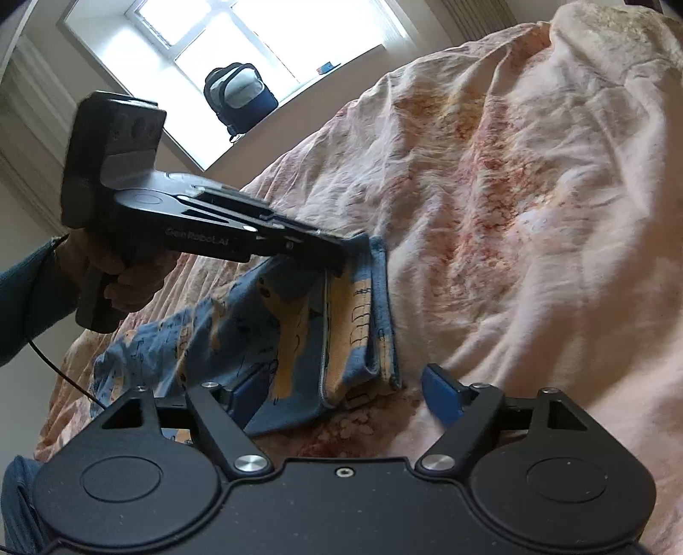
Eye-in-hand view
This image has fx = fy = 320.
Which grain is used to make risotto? Rice
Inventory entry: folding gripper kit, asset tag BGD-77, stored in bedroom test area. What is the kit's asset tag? BGD-77
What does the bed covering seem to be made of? Fabric
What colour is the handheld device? Black
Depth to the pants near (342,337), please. 17.1 cm
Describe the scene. A person's hand holds a gripper device over a folded blue patterned cloth item lying on a bed with a pinkish floral cover. Behind it, a bag sits on the sill of a bright window. The jaws of another gripper are visible at the bottom of the view.
